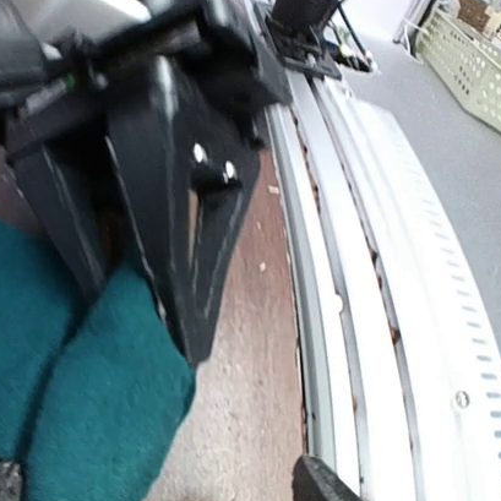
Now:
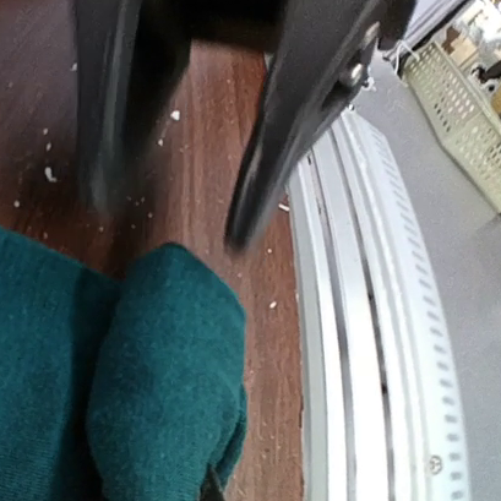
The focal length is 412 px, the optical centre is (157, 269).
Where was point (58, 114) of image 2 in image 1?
hidden
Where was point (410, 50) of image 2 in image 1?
[418, 27]
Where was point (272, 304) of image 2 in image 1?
[262, 265]
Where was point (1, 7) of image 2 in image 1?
hidden
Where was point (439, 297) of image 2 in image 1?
[461, 246]
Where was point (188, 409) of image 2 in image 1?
[137, 314]
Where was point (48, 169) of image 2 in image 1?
hidden
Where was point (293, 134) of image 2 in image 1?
moved
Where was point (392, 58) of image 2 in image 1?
[402, 39]
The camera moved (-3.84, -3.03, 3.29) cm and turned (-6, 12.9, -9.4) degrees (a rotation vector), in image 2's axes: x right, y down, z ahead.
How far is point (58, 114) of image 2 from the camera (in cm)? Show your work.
Match in image 1: hidden, so can't triangulate
Estimated depth ≈ 15.2 cm
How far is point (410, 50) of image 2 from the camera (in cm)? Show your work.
Match in image 1: (418, 27)
Lens distortion: too large to triangulate
Estimated depth ≈ 50.7 cm
